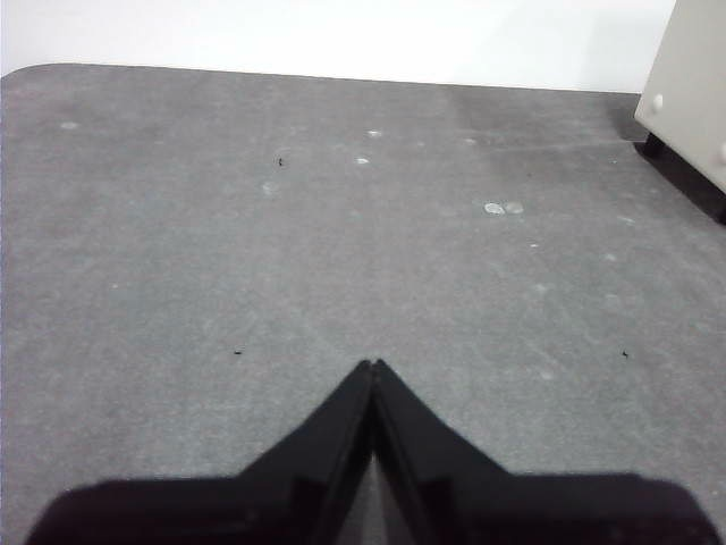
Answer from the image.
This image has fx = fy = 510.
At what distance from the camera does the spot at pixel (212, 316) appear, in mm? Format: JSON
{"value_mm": 299}
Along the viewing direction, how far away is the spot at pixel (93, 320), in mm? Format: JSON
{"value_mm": 289}
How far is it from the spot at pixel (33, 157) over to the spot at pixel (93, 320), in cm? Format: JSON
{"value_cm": 24.0}
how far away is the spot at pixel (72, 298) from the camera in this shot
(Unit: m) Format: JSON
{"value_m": 0.303}
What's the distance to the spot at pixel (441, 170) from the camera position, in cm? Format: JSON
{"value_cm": 48.1}
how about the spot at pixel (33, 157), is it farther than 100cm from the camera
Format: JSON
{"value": false}
